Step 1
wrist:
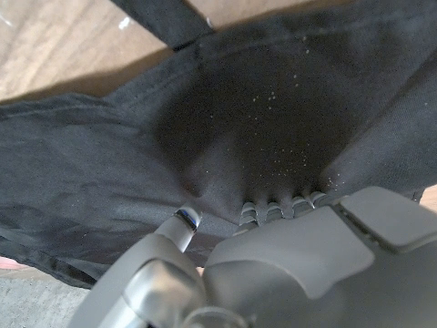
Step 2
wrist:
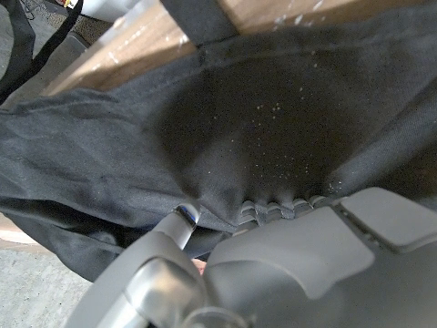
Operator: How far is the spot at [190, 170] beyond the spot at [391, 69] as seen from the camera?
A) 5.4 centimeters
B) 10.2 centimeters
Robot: A
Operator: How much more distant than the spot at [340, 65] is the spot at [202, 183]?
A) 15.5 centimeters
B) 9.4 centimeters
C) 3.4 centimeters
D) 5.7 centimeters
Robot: D
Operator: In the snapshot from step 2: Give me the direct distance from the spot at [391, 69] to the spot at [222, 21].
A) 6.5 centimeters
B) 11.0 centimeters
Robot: A
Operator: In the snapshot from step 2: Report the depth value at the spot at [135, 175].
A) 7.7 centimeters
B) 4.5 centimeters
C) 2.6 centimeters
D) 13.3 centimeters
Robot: D
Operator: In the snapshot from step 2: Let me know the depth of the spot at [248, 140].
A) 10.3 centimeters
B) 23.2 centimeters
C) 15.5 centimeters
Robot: A
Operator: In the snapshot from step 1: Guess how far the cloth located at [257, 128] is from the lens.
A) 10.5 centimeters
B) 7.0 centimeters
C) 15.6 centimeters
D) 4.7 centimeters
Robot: A
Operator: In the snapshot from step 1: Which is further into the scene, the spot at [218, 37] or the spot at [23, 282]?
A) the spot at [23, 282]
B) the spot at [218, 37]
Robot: A
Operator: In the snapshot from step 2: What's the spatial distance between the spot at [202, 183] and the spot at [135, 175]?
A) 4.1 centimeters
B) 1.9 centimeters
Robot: A
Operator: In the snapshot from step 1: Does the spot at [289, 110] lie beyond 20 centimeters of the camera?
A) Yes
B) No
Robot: B
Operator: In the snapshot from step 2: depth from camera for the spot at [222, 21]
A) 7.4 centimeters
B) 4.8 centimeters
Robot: A
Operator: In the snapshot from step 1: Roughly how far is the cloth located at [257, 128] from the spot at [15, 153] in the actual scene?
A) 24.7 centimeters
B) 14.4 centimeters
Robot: B
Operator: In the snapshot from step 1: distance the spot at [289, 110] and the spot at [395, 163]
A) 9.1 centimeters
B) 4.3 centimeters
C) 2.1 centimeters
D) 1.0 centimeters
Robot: A
